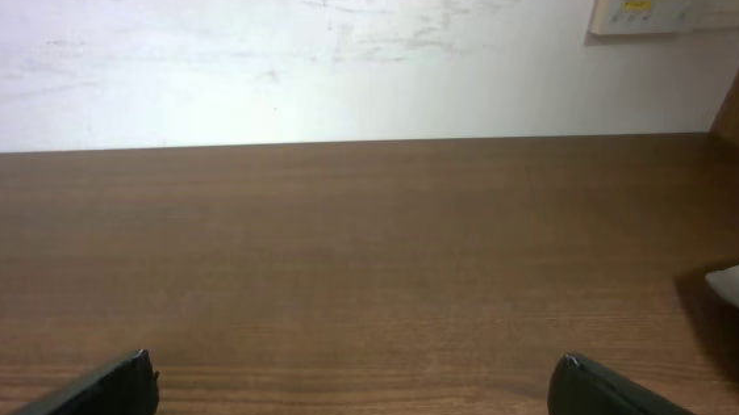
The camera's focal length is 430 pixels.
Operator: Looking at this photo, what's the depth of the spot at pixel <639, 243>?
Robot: ~415 millimeters
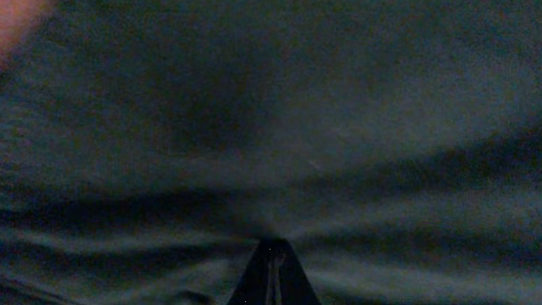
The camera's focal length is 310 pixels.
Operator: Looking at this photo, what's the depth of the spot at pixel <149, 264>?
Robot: ~107 millimeters
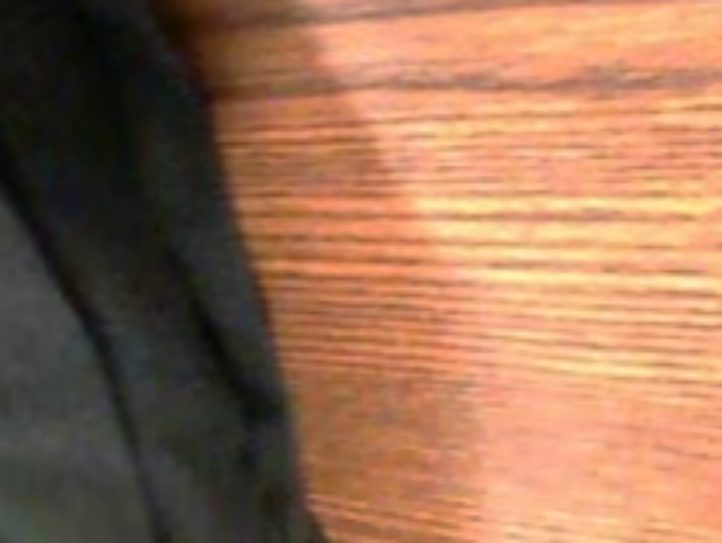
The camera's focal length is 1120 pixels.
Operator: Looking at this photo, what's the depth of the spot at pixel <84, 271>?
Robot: ~154 millimeters
